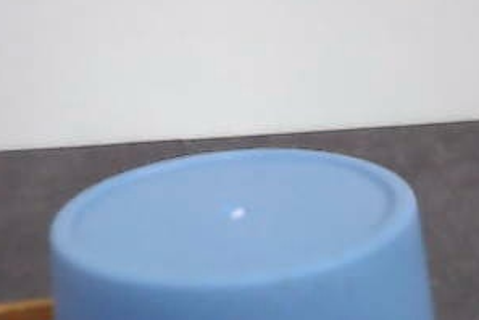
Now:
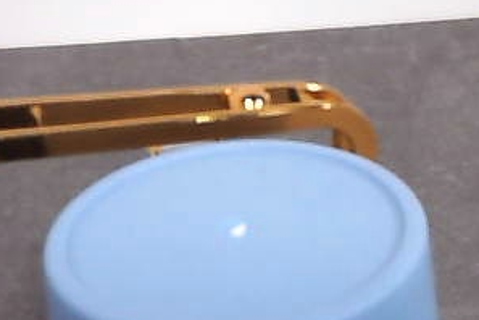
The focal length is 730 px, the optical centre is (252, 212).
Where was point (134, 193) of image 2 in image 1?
moved
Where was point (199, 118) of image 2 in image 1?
moved
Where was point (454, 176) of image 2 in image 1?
[439, 283]
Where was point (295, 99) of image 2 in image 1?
moved
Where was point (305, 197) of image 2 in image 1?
moved
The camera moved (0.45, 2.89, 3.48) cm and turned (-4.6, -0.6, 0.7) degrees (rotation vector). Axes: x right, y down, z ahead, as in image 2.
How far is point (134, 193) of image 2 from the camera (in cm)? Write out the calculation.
In image 1: it moved, so can't triangulate
Depth by eye: about 11.2 cm
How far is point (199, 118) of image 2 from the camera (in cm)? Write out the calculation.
In image 1: it moved, so can't triangulate
Depth by eye: about 14.7 cm
